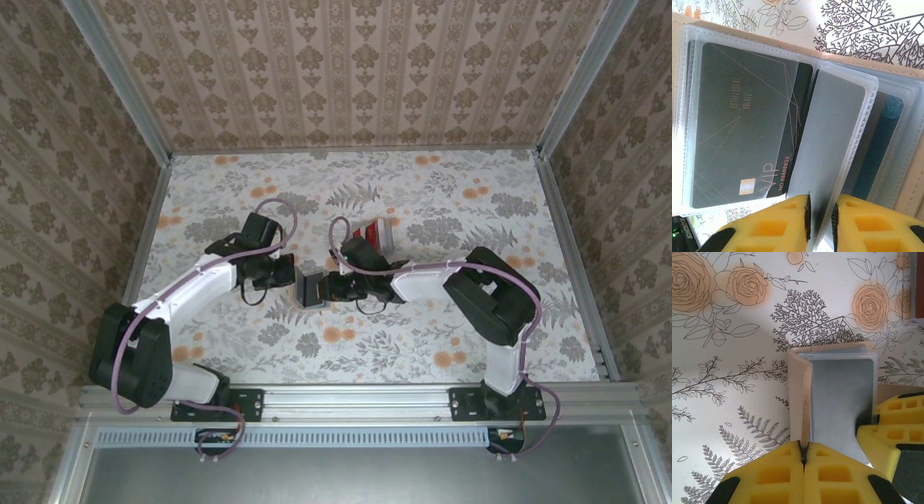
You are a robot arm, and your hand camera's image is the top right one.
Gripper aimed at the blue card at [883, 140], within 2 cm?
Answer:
no
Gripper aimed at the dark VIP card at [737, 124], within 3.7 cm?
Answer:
no
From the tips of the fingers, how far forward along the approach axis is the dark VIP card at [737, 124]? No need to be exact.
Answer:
Approximately 2 cm.
